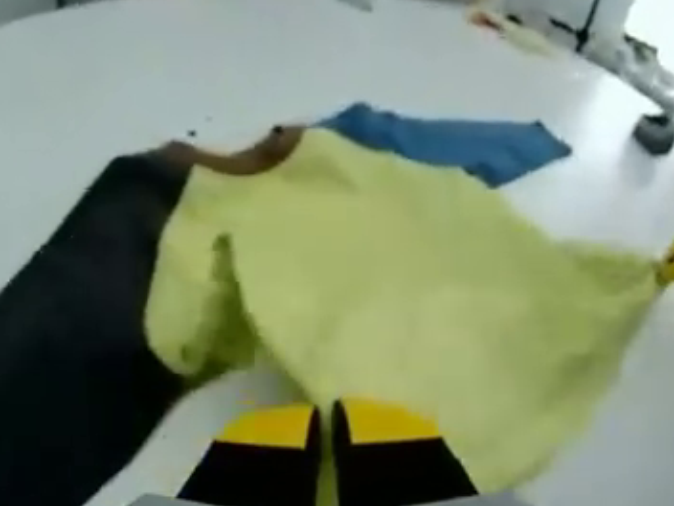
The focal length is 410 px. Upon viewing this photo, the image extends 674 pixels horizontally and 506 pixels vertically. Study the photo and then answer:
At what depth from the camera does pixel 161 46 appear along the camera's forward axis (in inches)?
16.91

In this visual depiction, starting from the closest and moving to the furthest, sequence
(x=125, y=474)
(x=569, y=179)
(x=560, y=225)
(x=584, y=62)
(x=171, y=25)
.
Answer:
(x=125, y=474) < (x=560, y=225) < (x=569, y=179) < (x=171, y=25) < (x=584, y=62)

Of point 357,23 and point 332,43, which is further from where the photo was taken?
point 357,23

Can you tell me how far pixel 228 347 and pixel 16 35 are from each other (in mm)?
642

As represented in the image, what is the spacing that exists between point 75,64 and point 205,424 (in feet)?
1.418

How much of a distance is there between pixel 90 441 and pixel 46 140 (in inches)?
9.50

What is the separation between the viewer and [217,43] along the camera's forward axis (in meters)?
0.466

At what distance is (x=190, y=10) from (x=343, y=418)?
2.377 ft

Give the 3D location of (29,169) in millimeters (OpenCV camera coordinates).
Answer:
(-216, -55, 223)

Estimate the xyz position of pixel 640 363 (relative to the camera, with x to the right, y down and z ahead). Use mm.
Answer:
(198, 75, 205)

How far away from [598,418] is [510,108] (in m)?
0.469

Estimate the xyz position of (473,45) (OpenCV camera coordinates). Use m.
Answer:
(0.328, -0.484, 0.837)

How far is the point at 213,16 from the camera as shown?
57.7 centimetres

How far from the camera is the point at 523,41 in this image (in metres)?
1.183

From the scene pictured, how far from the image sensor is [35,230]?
190mm

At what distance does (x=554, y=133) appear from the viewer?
1.619 feet

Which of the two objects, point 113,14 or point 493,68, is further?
point 493,68

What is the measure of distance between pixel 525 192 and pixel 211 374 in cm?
30.6

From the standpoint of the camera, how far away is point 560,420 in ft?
0.523

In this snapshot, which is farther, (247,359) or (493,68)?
(493,68)

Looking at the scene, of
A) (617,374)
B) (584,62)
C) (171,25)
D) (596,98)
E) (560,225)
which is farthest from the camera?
(584,62)

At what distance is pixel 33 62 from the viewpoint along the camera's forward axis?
0.352 m

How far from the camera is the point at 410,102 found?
0.434 m
